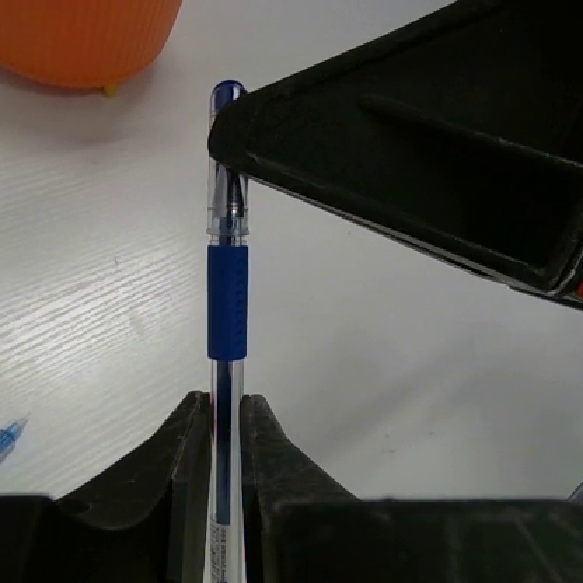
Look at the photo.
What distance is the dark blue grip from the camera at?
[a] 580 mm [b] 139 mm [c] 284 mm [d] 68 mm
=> b
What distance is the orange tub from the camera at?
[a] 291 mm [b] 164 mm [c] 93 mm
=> a
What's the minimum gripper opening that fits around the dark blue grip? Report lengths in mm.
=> 10 mm
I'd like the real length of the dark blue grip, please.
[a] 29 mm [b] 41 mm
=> a
